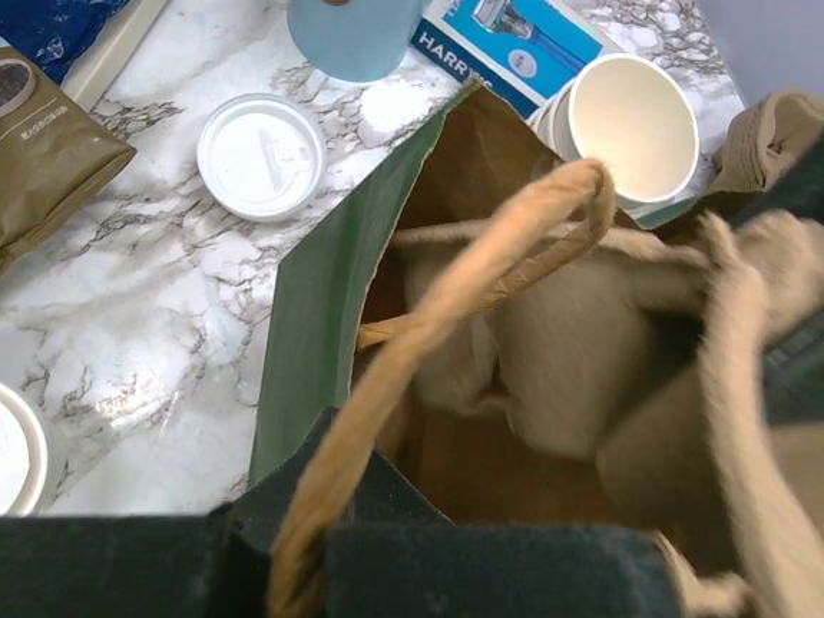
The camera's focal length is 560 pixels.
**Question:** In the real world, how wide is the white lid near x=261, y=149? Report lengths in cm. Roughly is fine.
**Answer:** 9 cm

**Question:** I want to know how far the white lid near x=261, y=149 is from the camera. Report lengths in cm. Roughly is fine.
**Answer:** 41 cm

